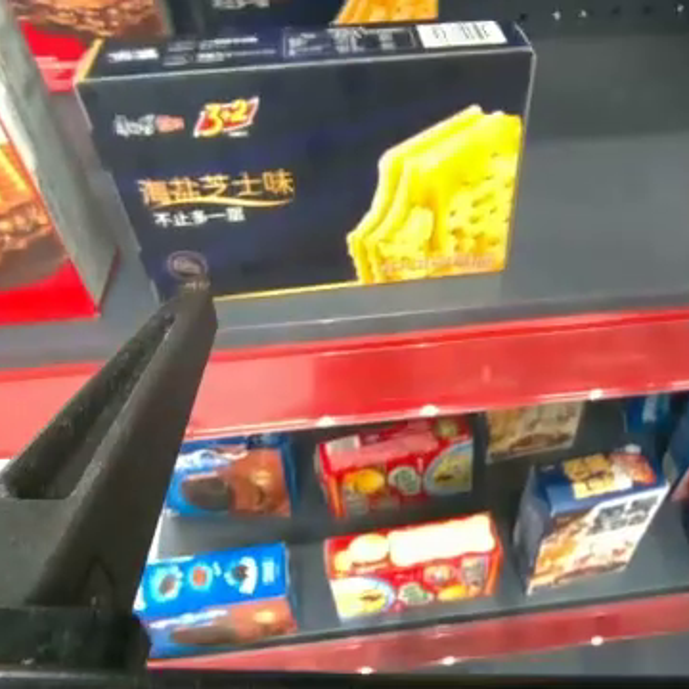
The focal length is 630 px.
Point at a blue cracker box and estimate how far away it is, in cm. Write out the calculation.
Pixel: (322, 163)
Endpoints: (114, 173), (520, 140)
Size in the image = sqrt((520 - 114)^2 + (173 - 140)^2) = 407 px
Physical size: about 15.1 cm
Distance from the camera = focal length * physical size / size in the image = 630 * 15.1 / 407 = 23.4 cm
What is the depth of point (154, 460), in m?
0.096
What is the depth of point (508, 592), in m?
0.549
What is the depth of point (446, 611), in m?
0.540
